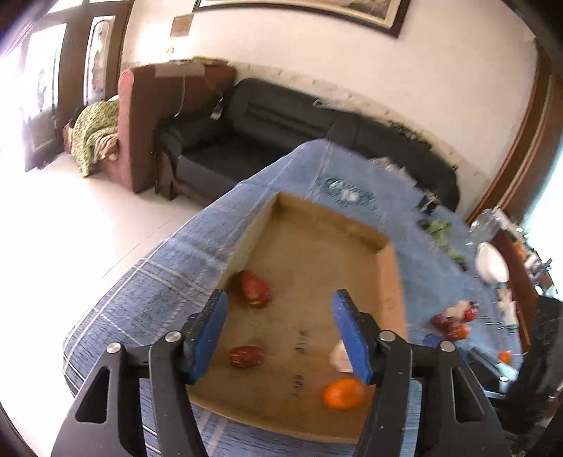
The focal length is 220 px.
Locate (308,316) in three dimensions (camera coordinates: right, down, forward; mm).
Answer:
(30, 87, 225)

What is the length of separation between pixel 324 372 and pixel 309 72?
5.820ft

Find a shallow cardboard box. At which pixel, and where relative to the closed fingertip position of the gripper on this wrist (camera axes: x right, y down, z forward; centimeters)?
(389,281), offset (15.6, 3.0, 14.7)

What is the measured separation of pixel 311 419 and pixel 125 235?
52.28 inches

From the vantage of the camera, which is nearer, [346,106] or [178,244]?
[178,244]

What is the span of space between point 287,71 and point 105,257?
1.790 metres

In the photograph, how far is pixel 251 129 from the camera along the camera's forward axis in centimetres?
138.9

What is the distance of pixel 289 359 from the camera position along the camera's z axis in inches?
7.25

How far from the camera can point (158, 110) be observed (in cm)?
102.2

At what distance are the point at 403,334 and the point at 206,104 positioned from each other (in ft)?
5.508

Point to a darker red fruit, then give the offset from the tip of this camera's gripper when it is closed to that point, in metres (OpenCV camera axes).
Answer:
(246, 356), offset (-0.029, 0.068, 0.033)

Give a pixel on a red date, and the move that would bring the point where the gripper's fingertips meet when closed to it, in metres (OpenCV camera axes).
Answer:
(254, 288), offset (-0.024, 0.015, 0.072)

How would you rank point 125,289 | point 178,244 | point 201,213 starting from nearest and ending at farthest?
1. point 125,289
2. point 178,244
3. point 201,213

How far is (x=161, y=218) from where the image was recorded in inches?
47.99

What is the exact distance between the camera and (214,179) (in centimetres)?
109.9

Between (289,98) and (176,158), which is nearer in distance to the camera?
(176,158)

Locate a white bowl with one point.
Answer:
(491,267)

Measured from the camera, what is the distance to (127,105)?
83.7 centimetres

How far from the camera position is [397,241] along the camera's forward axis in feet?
1.291

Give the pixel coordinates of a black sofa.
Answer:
(281, 120)

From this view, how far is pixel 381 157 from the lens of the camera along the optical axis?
122.4cm

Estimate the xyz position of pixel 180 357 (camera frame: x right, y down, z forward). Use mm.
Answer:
(-38, 45, 66)
